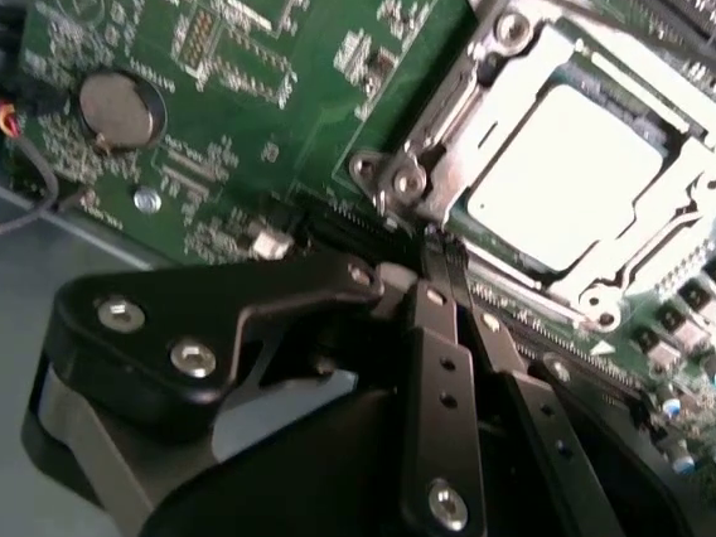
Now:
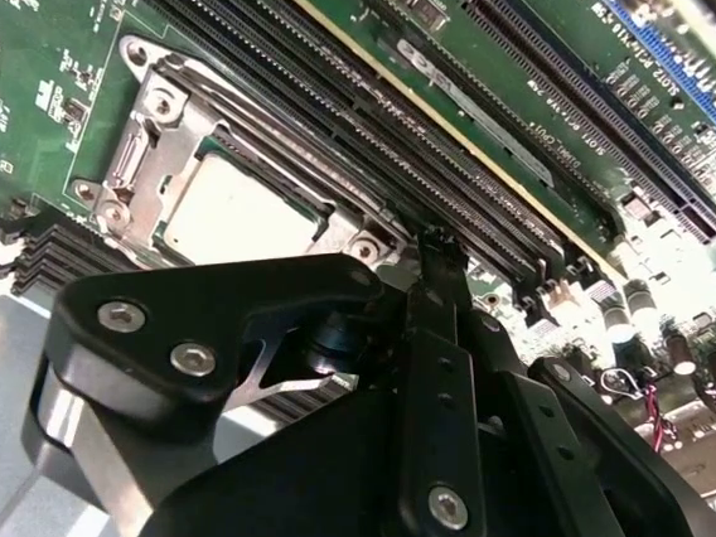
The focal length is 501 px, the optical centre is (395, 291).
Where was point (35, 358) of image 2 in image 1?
hidden
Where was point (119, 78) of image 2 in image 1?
[446, 17]
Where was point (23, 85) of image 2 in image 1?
[324, 42]
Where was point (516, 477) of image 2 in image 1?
on the gripper
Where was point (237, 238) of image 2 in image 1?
[562, 192]
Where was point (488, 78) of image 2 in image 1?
out of view
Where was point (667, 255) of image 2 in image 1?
out of view
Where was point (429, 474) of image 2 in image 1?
on the gripper
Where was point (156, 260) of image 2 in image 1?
hidden
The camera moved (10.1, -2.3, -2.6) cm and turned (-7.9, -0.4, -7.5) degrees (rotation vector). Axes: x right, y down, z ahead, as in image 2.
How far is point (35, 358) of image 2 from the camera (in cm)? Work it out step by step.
Match in image 1: hidden, so can't triangulate
Estimated depth ≈ 18.7 cm
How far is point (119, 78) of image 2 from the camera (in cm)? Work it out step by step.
Match in image 1: (446, 17)
Lens distortion: small
Corrected for the turn = (446, 17) rotated by (7.9, 0.4, 7.5) degrees = (498, -70)
Shift in x = 498 - 119 = 379 px
Pixels from centre = 498 - 395 = 103 px
Depth = (focal length × move right - pixels from centre × move ahead) / shift = (501 × 10.1 - 103 × (-2.6)) / 379 = (5060.1 - (-267.8)) / 379 = 5327.9 / 379 = 14.1 cm
